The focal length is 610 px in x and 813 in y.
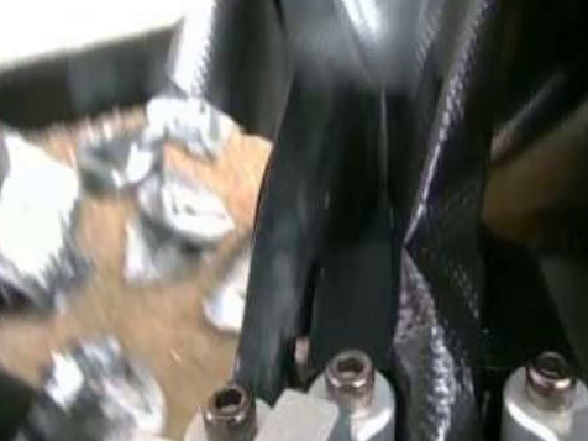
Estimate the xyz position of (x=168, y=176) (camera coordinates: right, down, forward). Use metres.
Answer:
(-0.086, -0.023, 0.435)

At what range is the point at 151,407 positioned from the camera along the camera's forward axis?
14.31 inches

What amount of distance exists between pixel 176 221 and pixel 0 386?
0.14 metres

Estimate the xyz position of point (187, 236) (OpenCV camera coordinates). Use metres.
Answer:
(-0.070, 0.008, 0.414)

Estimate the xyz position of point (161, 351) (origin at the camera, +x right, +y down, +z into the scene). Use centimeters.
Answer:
(-8.0, 6.0, 38.0)

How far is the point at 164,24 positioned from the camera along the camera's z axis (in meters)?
0.43

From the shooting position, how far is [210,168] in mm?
441

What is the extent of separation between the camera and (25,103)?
43.6 cm

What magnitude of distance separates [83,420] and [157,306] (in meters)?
0.07

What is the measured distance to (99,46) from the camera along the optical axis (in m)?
0.43

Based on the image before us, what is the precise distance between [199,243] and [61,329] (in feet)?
0.30

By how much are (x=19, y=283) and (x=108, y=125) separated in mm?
132

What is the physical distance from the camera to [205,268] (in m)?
0.41

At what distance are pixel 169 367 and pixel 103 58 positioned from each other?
17.2cm

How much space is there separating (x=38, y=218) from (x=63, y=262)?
24 millimetres

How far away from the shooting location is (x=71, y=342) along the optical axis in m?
0.38

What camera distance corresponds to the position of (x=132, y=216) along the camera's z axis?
42.2cm

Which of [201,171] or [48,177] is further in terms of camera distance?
[201,171]

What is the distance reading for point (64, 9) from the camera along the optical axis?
405mm
